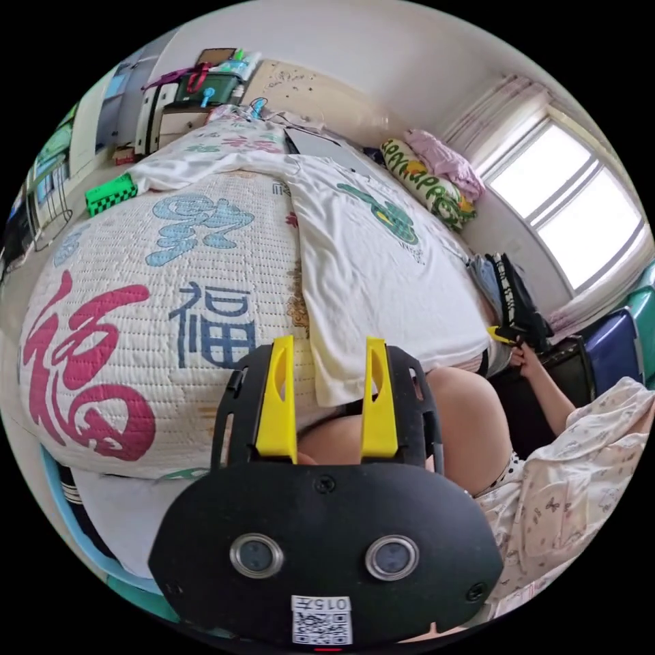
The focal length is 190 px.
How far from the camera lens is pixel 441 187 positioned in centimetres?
123.6

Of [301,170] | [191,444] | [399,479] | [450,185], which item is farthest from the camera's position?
[450,185]

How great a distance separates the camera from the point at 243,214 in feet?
1.02

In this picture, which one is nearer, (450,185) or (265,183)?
(265,183)

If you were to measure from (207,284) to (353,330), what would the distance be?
212mm

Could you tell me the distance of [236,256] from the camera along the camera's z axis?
10.19 inches

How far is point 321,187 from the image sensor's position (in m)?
0.46

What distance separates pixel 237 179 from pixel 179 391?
0.49 meters

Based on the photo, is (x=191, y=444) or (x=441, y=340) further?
(x=441, y=340)

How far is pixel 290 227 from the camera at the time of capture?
35.0 centimetres

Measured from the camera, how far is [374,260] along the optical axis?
15.46 inches

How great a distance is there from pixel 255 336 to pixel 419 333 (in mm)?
301

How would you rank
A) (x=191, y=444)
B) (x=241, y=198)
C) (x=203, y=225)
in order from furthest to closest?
(x=241, y=198), (x=203, y=225), (x=191, y=444)

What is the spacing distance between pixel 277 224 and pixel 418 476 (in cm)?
41.4

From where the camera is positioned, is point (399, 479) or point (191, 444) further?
point (191, 444)

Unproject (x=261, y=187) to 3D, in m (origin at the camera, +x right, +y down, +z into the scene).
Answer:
(-0.170, -0.364, 0.374)

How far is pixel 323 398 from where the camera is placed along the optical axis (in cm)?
22.2

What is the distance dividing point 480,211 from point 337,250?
92.39 inches

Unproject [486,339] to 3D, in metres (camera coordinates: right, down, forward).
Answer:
(0.546, 0.017, 0.540)

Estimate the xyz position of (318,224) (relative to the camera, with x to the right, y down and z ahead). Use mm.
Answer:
(-25, -227, 360)

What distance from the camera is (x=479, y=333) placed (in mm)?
525

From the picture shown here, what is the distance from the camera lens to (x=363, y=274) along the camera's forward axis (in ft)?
1.14

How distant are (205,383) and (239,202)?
36.6 cm
